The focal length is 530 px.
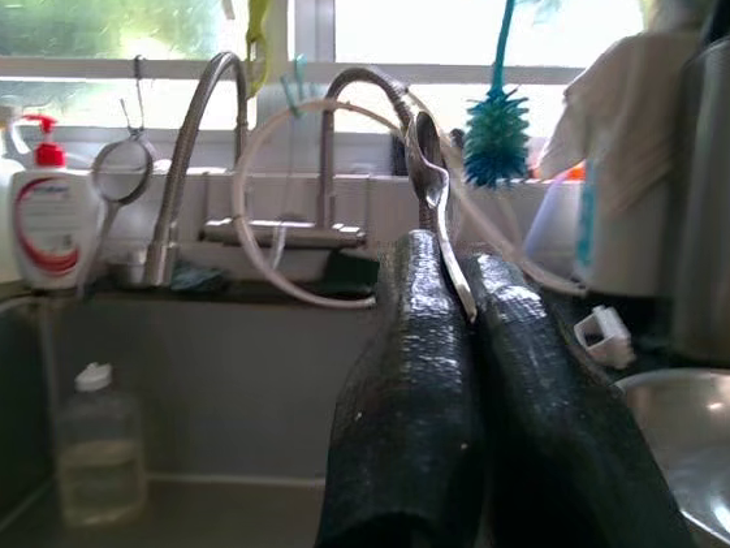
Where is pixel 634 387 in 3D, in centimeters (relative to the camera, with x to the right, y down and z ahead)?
(14.4, 6.0, 27.7)

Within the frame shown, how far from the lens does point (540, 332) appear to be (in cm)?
6.5

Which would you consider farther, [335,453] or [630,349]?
[630,349]

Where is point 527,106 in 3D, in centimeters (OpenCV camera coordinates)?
(13.9, -14.4, 43.7)

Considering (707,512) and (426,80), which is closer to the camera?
(707,512)

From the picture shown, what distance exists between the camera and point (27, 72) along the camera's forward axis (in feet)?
2.06

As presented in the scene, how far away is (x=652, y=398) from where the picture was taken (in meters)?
0.28

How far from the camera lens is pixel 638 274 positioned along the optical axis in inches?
18.06

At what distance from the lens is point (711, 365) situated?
36.6 centimetres

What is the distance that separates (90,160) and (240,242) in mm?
209

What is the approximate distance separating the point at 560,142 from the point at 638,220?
147 millimetres

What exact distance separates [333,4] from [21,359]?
54.3 cm

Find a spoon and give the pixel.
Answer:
(432, 195)

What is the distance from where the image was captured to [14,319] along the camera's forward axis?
55.5 cm

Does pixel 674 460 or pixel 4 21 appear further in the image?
pixel 4 21

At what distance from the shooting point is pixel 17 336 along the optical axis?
0.56 m

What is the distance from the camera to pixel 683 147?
15.49 inches

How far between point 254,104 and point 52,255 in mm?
277
